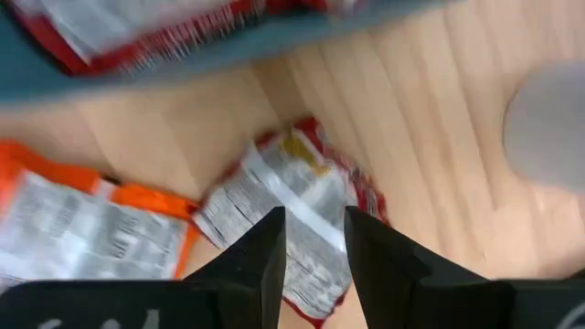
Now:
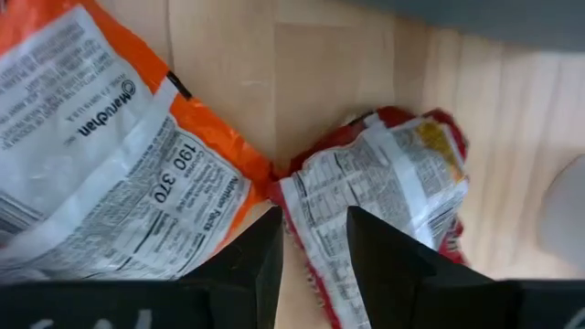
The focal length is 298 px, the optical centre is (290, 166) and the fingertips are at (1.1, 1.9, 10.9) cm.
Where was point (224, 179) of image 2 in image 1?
[163, 228]
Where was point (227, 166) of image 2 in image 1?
[163, 219]
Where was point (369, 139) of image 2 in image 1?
[245, 167]
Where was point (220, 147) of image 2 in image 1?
[154, 207]
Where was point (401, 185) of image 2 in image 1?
[275, 194]
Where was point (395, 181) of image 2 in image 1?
[268, 193]
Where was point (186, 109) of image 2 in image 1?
[121, 193]
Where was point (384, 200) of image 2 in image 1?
[267, 207]
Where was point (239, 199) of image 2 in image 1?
[179, 238]
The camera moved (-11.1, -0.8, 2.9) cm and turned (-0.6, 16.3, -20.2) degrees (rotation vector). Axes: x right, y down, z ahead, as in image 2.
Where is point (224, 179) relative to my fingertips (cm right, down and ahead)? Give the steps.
Match in image 1: (163, 228)
Lens distortion: small
Corrected for the turn = (163, 228) rotated by (0.6, -16.3, 20.2) degrees = (30, 163)
Shift in x = 30 - 224 = -194 px
Pixels from centre = 30 - 290 = -260 px
Depth = (focal length * move right - pixels from centre * move ahead) / shift = (298 * (-11.1) - (-260) * 2.9) / (-194) = (-3307.8 - (-754)) / (-194) = -2553.8 / (-194) = 13.2 cm
Right of the camera = (x - centre x) * depth / focal length = (224 - 290) * 13.2 / 298 = -2.9 cm
Down from the camera = (y - centre y) * depth / focal length = (179 - 166) * 13.2 / 298 = 0.6 cm
Offset = (right, down, depth) - fingertips = (-2.9, 0.6, 13.2) - (1.1, 1.9, 10.9) = (-4.0, -1.3, 2.3) cm
If I closed now, would that point be between the fingertips? no
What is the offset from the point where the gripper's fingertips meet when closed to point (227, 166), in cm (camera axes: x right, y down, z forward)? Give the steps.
Match in image 1: (163, 219)
Lens distortion: small
Corrected for the turn = (163, 219) rotated by (0.6, -16.3, 20.2) degrees = (34, 153)
Shift in x = 34 - 227 = -193 px
Pixels from centre = 34 - 290 = -256 px
Depth = (focal length * move right - pixels from centre * move ahead) / shift = (298 * (-11.1) - (-256) * 2.9) / (-193) = (-3307.8 - (-742.4)) / (-193) = -2565.4 / (-193) = 13.3 cm
Right of the camera = (x - centre x) * depth / focal length = (227 - 290) * 13.3 / 298 = -2.8 cm
Down from the camera = (y - centre y) * depth / focal length = (166 - 166) * 13.3 / 298 = 0.0 cm
Offset = (right, down, depth) - fingertips = (-2.8, 0.0, 13.3) - (1.1, 1.9, 10.9) = (-3.9, -1.9, 2.4) cm
If I closed now, would that point be between the fingertips? no
